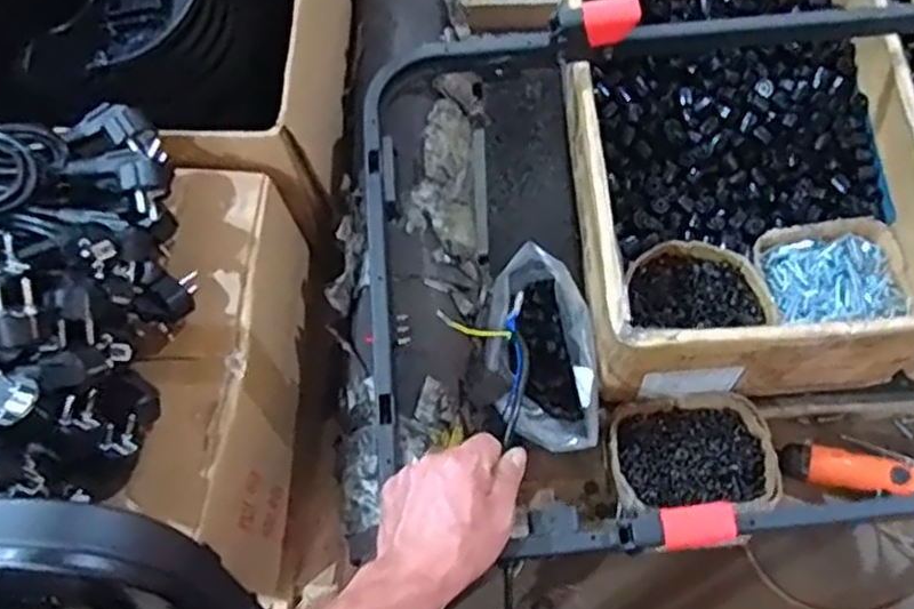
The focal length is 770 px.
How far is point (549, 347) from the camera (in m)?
0.763
